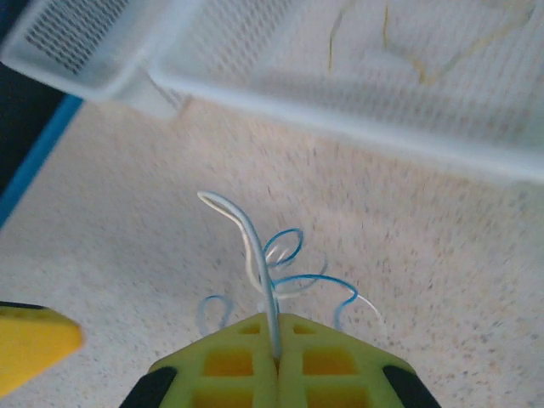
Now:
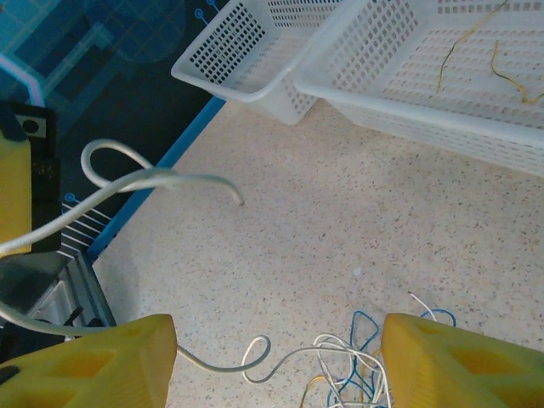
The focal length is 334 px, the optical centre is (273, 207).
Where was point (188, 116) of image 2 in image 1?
[44, 114]
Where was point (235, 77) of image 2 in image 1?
[97, 59]
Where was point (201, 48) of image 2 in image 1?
[39, 22]
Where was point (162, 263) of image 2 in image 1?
hidden
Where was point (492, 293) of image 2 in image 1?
[411, 319]
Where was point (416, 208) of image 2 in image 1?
[319, 219]
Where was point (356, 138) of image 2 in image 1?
[245, 133]
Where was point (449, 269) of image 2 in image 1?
[362, 293]
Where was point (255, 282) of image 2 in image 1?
[144, 331]
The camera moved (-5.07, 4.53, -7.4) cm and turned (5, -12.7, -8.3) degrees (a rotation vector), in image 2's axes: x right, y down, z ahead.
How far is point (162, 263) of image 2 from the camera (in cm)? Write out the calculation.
Same point in image 1: hidden, so can't triangulate
Depth ≈ 53.3 cm
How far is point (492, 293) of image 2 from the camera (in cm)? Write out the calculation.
Same point in image 1: (411, 319)
Lens distortion: small
Without the rotation = (411, 319) rotated by (-5, 12.7, 8.3) degrees = (492, 397)
Parallax in y = 397 − 293 = 104 px
Pixels from centre = 397 − 207 = 190 px
Depth = (focal length × move down − pixels from centre × move ahead) ÷ parallax = (334 × 4.53 − 190 × (-7.4)) ÷ 104 = (1513.02 − (-1406)) ÷ 104 = 2919.02 ÷ 104 = 28.1 cm
